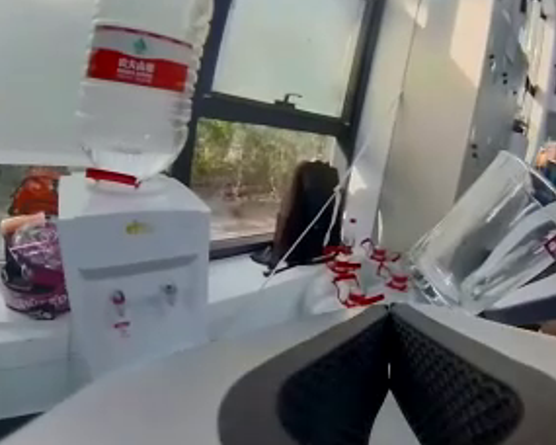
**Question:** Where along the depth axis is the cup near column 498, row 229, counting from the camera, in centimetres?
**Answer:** Approximately 16.9 cm.

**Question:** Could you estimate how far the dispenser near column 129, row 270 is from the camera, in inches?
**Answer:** 24.6 in.

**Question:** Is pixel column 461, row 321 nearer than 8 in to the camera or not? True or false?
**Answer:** true

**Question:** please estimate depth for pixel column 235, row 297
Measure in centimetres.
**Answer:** Roughly 119.6 cm from the viewpoint.

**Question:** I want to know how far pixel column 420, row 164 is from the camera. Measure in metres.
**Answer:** Looks like 1.303 m.

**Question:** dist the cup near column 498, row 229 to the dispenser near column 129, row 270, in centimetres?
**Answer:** Approximately 64.8 cm.

